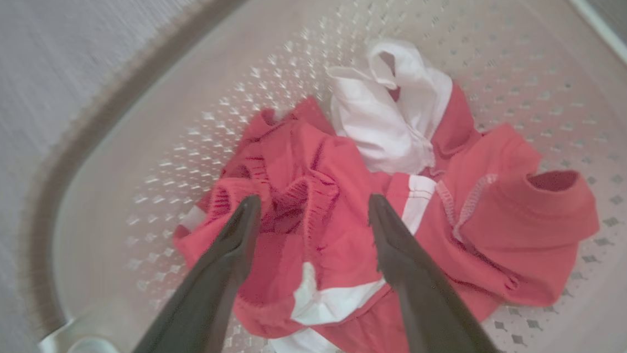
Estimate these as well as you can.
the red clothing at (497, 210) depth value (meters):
0.135
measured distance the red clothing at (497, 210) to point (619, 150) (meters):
0.074
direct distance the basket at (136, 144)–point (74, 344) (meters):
0.099
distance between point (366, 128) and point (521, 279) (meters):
0.124
